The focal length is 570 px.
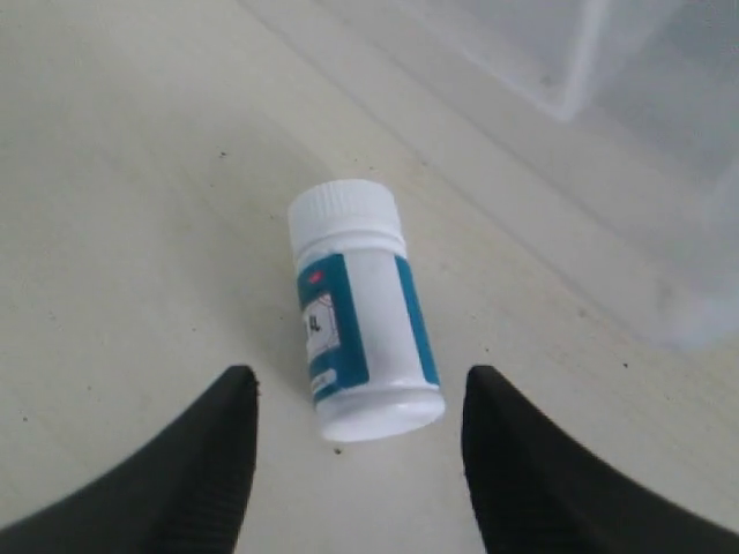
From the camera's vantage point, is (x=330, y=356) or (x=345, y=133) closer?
(x=330, y=356)

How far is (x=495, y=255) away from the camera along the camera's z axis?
0.20 metres

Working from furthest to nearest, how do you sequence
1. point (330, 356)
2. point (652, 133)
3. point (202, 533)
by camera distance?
1. point (652, 133)
2. point (330, 356)
3. point (202, 533)

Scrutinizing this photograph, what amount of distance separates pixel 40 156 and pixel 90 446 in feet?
0.38

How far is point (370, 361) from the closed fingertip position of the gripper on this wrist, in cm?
2.8

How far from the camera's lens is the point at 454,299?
0.19m

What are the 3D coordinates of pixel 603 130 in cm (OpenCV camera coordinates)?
(8.9, -4.6, 21.6)

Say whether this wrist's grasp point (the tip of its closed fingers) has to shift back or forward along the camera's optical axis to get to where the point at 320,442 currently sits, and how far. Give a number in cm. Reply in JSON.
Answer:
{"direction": "forward", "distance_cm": 5.1}

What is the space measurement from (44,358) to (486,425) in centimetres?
14.9

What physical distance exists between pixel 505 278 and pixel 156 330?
11.7 cm

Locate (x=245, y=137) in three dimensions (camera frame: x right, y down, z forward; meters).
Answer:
(-0.048, -0.045, 0.222)

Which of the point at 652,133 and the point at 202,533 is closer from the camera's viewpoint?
the point at 202,533

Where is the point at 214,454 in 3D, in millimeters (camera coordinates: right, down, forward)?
(-23, 31, 87)

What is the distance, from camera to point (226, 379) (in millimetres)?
107

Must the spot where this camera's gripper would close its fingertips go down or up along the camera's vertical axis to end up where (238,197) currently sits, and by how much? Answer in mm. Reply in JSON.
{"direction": "up", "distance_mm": 52}

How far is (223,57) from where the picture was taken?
0.24 m

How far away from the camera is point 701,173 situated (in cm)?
20.5

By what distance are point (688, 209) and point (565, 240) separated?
0.147 ft

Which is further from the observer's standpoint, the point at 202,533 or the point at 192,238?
the point at 192,238

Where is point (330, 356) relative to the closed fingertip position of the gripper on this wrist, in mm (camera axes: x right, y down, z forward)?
(-9, -5, 30)

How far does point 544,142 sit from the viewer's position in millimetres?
215

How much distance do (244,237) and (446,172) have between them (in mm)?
78

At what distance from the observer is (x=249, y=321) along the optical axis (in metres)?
0.19

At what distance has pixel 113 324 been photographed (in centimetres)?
18.9

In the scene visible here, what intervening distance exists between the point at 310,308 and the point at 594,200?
4.38 inches

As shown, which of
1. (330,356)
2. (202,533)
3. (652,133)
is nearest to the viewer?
(202,533)

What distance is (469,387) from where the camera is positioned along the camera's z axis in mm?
114
